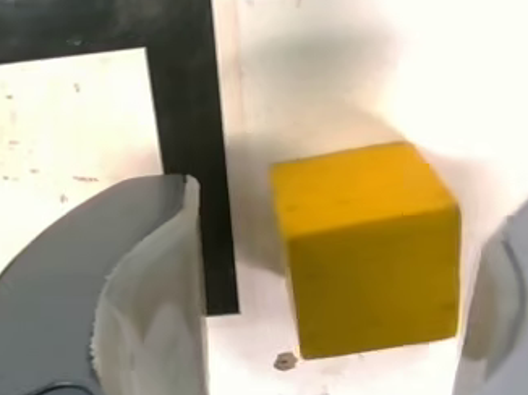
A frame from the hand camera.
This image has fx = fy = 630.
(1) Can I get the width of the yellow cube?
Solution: 4.0cm.
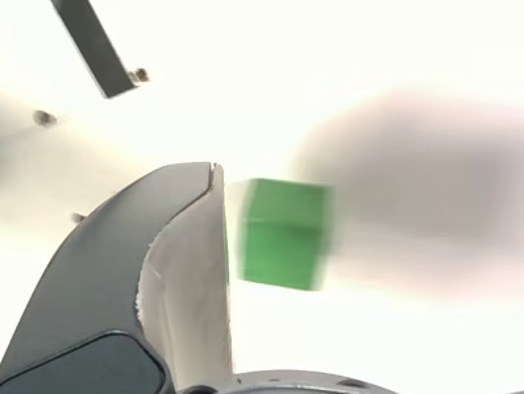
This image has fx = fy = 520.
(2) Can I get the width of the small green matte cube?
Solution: 4.0cm.
